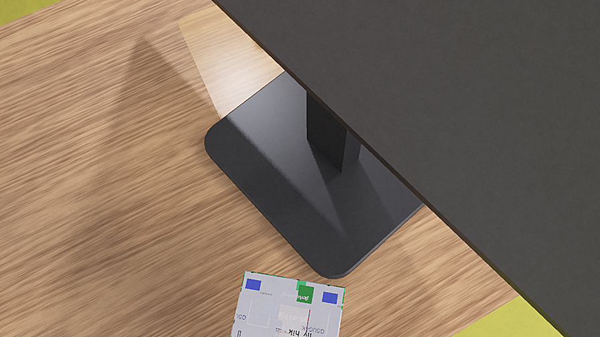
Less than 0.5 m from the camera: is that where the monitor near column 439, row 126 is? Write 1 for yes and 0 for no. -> 1
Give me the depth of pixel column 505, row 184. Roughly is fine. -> 0.36 m.
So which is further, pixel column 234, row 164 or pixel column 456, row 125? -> Pixel column 234, row 164.
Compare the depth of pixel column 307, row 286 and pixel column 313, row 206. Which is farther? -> Pixel column 313, row 206.
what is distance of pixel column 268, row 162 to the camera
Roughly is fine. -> 0.63 m.
